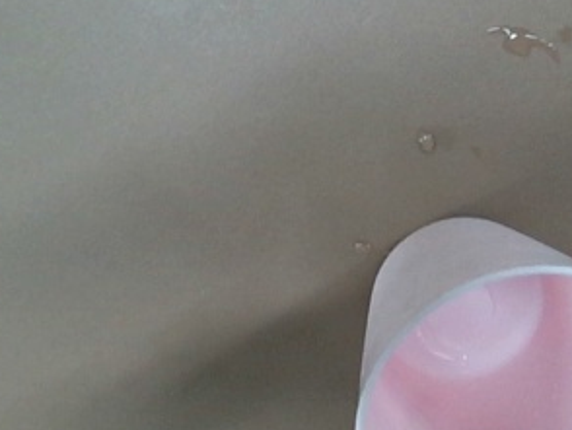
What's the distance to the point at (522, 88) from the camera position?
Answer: 9 in
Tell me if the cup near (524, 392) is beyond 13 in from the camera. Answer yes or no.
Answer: no
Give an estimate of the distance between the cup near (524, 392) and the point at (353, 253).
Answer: 3 in
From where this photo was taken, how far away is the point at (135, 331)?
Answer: 10 in
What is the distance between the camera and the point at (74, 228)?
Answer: 10 in
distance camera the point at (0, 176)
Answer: 9 in
